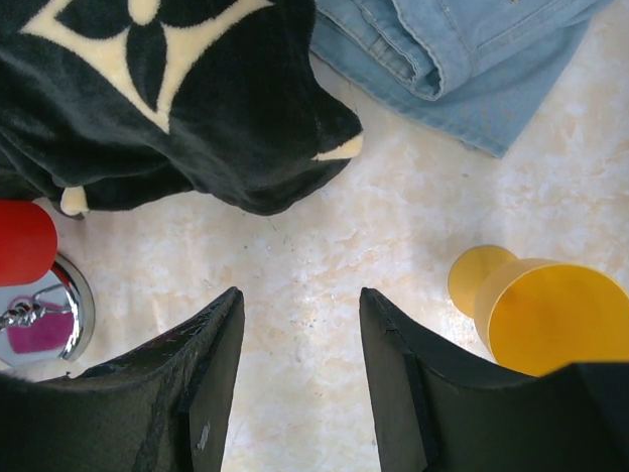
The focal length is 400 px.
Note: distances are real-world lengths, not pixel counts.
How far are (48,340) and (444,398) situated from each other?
0.516 m

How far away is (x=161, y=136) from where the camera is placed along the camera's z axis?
0.968ft

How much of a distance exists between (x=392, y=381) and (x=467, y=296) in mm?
327

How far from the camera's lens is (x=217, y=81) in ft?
0.849

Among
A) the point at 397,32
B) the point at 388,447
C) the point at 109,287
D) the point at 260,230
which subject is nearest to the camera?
the point at 388,447

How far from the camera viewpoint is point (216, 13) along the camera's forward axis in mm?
245

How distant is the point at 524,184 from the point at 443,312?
0.148 meters

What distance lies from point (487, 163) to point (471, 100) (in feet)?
0.209

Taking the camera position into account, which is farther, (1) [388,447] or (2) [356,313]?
(2) [356,313]

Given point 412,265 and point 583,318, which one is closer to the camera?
point 583,318

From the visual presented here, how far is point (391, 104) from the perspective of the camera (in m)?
0.383

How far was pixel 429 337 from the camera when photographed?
0.096 metres

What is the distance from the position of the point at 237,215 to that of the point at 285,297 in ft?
0.335

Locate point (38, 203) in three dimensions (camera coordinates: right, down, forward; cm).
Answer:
(-32.5, -3.9, 46.0)

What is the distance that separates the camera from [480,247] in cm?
38.9

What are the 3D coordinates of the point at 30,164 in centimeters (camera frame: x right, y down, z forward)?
(-22.8, -5.7, 31.4)

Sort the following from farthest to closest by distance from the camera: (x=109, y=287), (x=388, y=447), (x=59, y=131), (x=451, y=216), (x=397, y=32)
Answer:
1. (x=109, y=287)
2. (x=451, y=216)
3. (x=397, y=32)
4. (x=59, y=131)
5. (x=388, y=447)

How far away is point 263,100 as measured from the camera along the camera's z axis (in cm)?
27.2

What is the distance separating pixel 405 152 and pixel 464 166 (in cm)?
5.9

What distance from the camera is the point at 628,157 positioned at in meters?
0.367

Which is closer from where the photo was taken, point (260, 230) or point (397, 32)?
point (397, 32)

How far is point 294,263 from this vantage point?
420mm

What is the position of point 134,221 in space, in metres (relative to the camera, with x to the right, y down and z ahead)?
(-0.204, -0.016, 0.445)
